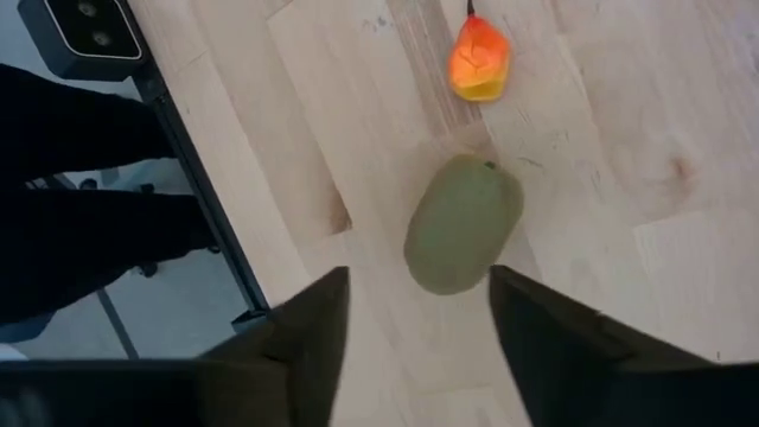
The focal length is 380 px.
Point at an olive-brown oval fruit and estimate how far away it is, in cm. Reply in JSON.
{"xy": [467, 214], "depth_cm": 16.3}
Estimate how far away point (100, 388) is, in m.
0.035
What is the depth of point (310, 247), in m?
0.247
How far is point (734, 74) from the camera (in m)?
0.151
